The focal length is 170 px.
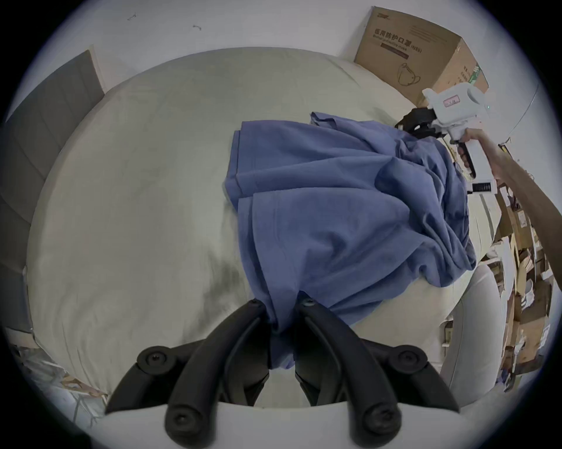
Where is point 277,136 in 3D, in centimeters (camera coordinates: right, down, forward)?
(-0.5, -10.4, 17.6)

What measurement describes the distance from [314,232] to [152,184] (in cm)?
18.1

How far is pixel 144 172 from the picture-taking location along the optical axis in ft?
0.50

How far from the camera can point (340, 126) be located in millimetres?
191

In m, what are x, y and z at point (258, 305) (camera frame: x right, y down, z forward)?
(-0.013, 0.047, 0.089)

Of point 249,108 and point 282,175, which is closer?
point 282,175

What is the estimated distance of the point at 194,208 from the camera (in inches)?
5.67

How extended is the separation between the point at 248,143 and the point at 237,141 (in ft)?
0.05

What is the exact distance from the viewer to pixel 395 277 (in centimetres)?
14.7

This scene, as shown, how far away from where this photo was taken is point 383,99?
0.34 metres

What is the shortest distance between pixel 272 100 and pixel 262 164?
0.16 meters

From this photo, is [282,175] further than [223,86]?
No

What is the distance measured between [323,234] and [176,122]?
0.26 metres

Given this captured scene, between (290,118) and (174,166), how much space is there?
6.79 inches

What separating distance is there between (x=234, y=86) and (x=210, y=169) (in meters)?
0.24

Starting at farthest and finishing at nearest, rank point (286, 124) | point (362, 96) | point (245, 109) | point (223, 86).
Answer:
point (362, 96)
point (223, 86)
point (245, 109)
point (286, 124)

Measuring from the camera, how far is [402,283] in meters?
0.14

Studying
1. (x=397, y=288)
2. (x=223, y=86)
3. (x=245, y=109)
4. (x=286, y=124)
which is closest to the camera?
(x=397, y=288)

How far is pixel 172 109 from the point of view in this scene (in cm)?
20.7

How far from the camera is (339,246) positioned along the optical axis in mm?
141

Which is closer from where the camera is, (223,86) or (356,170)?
(356,170)

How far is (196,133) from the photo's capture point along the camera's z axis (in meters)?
0.18

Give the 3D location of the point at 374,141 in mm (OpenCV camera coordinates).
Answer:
(125, -113, 182)
